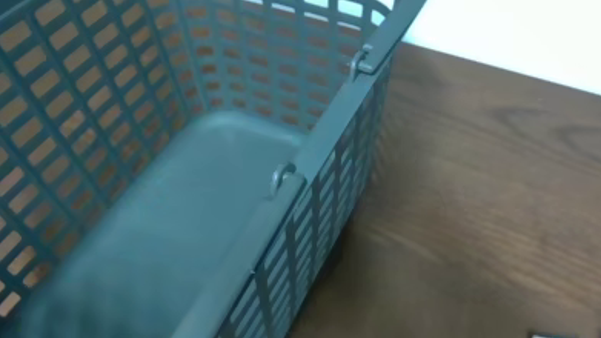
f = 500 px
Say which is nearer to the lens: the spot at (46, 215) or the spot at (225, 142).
The spot at (46, 215)
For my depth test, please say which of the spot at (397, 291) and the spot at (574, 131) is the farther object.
The spot at (574, 131)
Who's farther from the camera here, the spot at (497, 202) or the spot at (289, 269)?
The spot at (497, 202)
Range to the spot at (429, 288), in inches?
19.6 in
